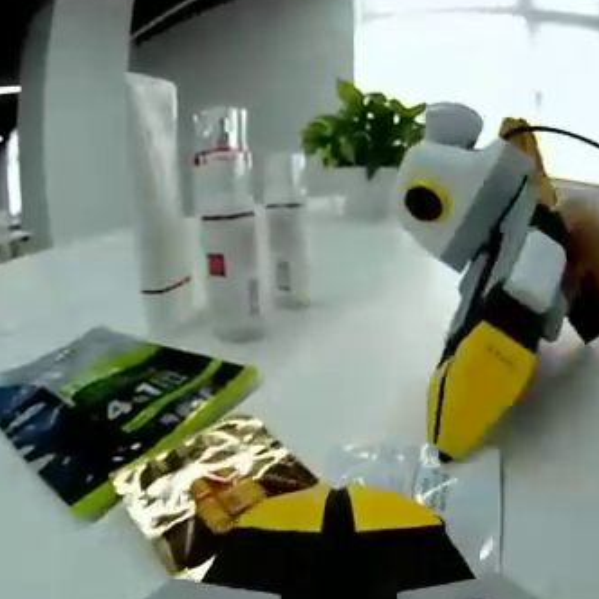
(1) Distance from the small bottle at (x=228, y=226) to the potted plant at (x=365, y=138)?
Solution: 30.2 in
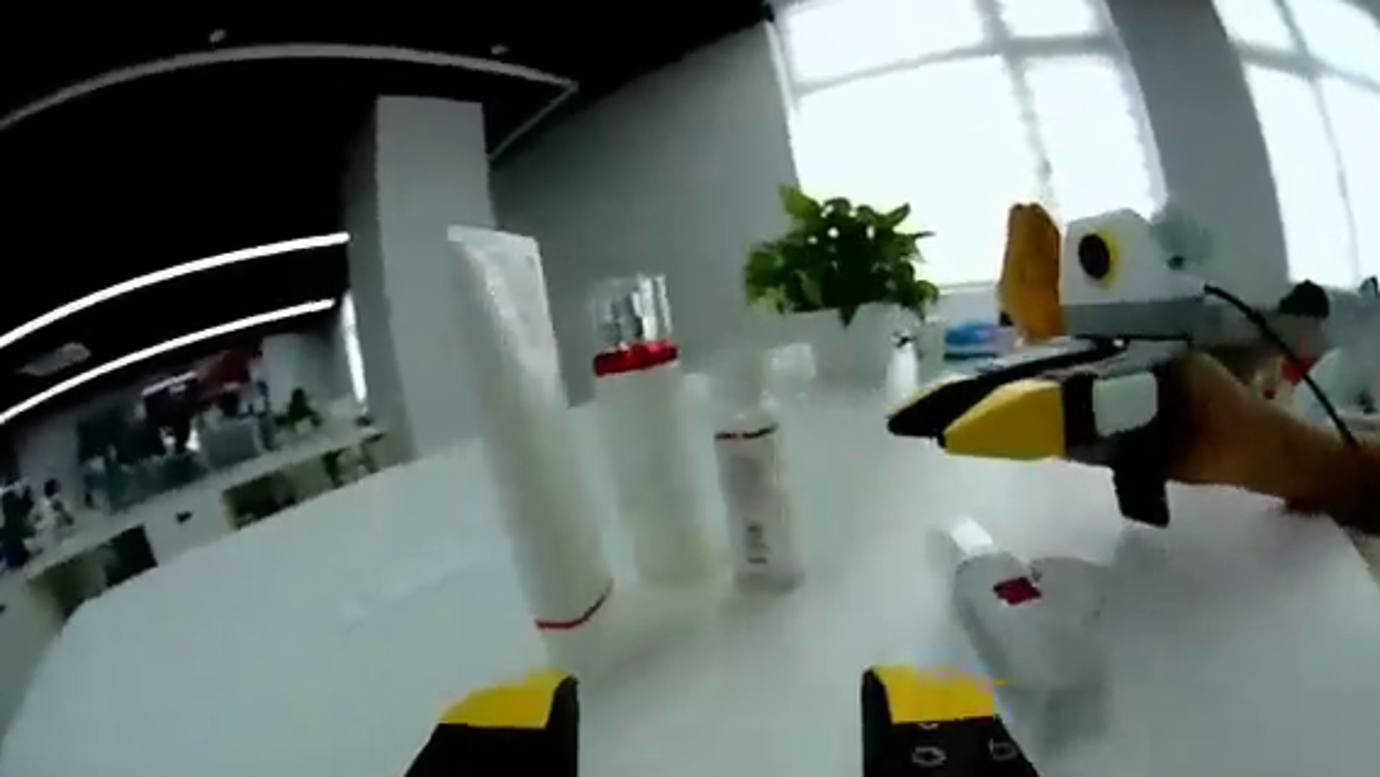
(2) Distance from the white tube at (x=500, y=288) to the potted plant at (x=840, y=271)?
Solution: 31.0 in
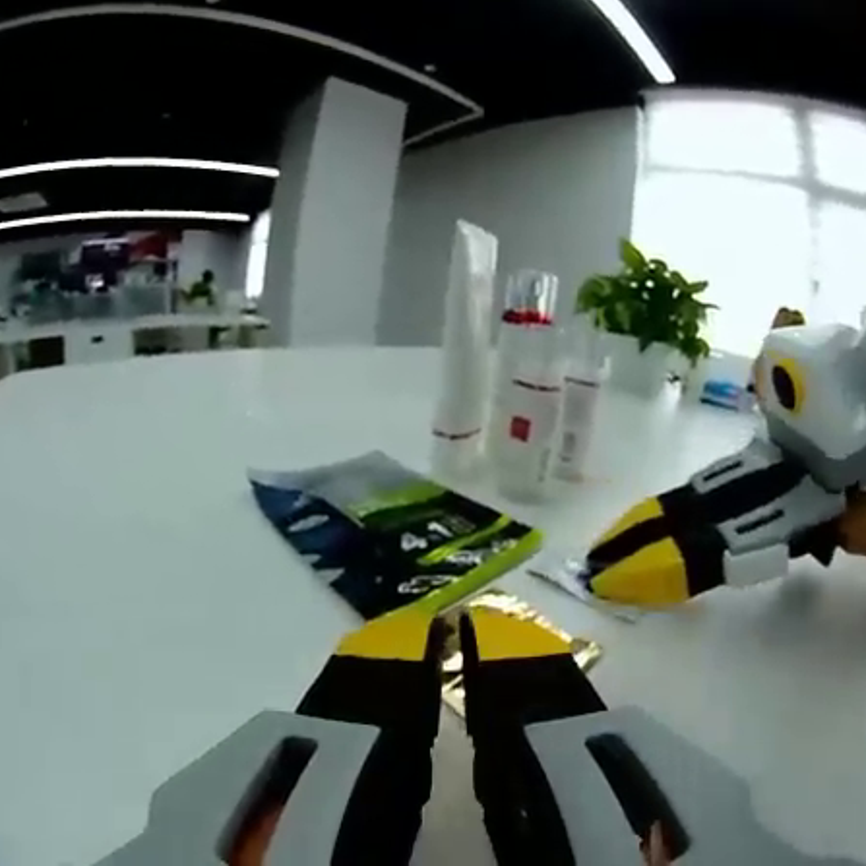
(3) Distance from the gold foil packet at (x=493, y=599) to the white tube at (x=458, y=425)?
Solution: 5.8 in
